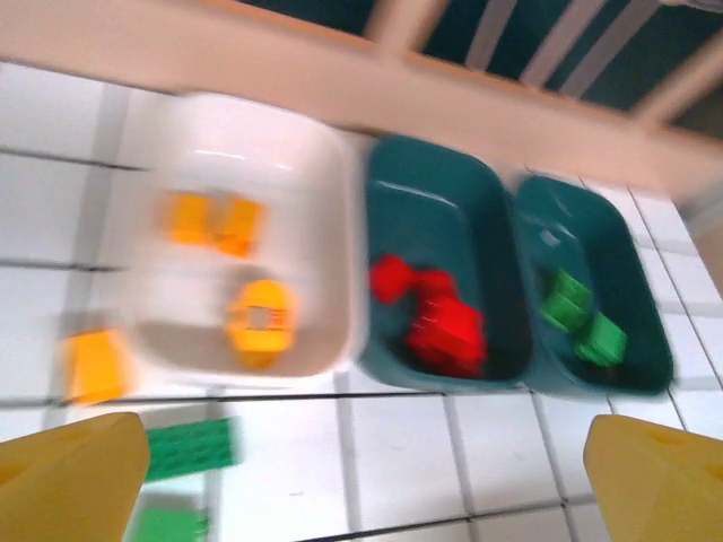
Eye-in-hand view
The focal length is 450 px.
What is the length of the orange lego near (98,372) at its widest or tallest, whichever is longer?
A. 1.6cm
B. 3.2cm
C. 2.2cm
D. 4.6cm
D.
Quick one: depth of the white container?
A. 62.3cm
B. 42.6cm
B.
